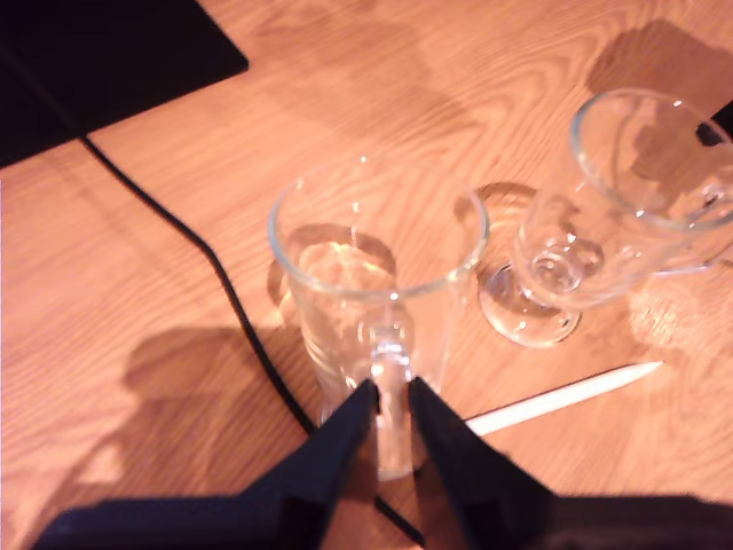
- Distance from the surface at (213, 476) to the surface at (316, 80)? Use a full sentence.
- Between the surface at (316, 80) and the surface at (213, 476), the distance is 24.5 cm.
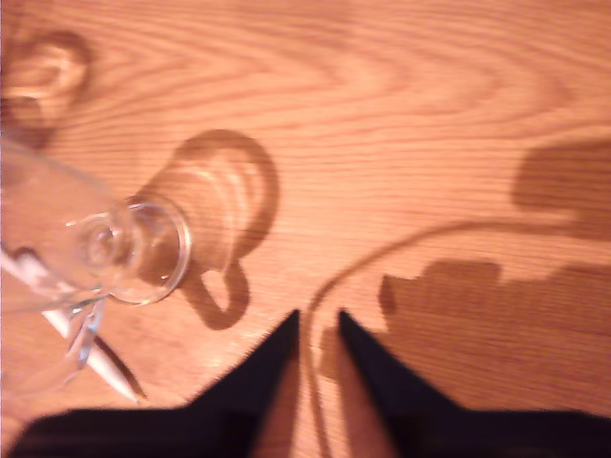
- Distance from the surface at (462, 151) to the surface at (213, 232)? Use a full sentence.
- Between the surface at (213, 232) and the surface at (462, 151), the distance is 12.0 cm.
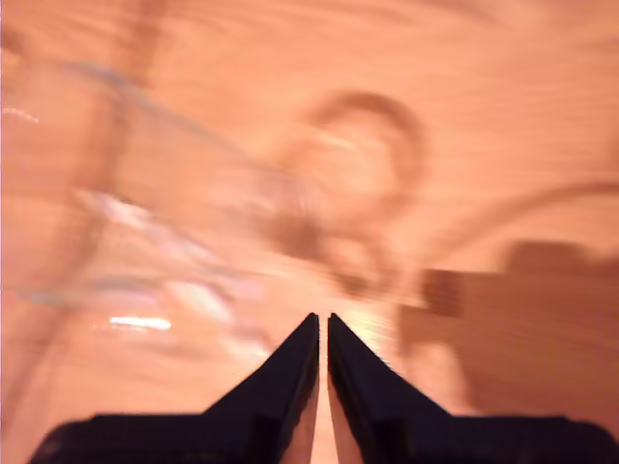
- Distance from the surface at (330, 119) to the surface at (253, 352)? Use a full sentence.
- Between the surface at (253, 352) and the surface at (330, 119), the distance is 11.9 cm.
